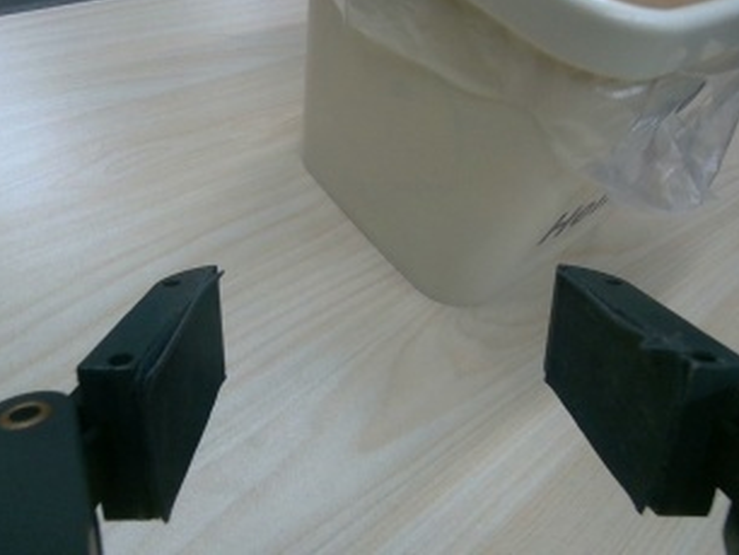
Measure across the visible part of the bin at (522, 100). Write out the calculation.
Real size ≈ 18.8 cm
Edges: (305, 141), (728, 141)
Size in pixels = 728 - 305 = 423 px
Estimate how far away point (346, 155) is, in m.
0.253
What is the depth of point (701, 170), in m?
0.201
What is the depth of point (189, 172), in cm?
28.0
